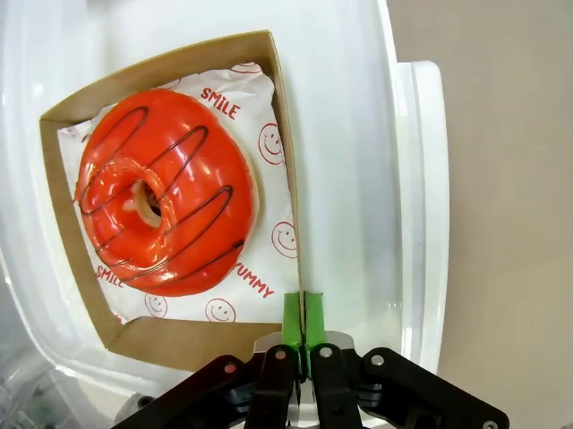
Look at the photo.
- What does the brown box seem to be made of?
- The brown box seems to be made of cardboard.
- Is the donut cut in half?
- No, it's whole.
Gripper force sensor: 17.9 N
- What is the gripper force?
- 17.9 N
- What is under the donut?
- A white paper liner with red printing is under the donut.
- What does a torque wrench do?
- It tightens a bolt or nut to a set amount of torque.
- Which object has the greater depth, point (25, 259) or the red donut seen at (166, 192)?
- point (25, 259)
